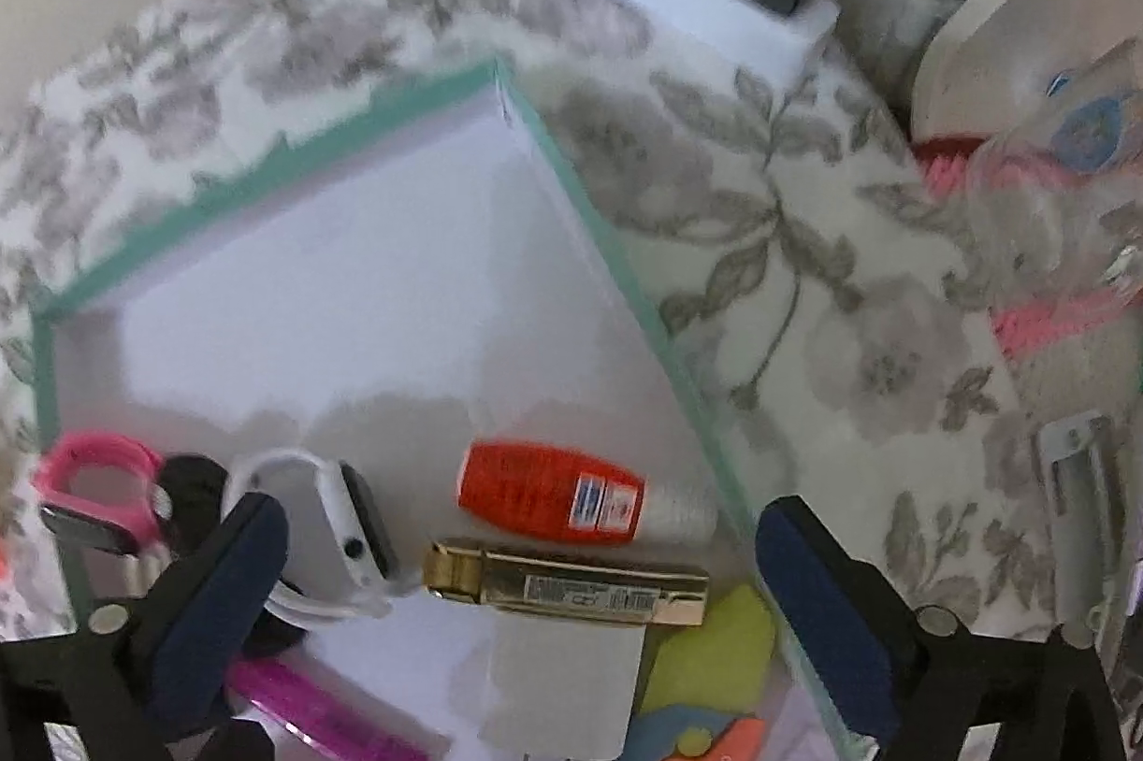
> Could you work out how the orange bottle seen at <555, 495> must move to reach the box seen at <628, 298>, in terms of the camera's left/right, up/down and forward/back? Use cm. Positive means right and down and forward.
[2.3, -5.6, 1.5]
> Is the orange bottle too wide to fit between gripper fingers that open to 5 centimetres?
No
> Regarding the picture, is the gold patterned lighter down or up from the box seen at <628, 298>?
down
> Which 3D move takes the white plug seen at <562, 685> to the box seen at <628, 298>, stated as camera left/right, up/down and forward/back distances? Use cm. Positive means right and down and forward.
[2.1, -10.5, 3.8]
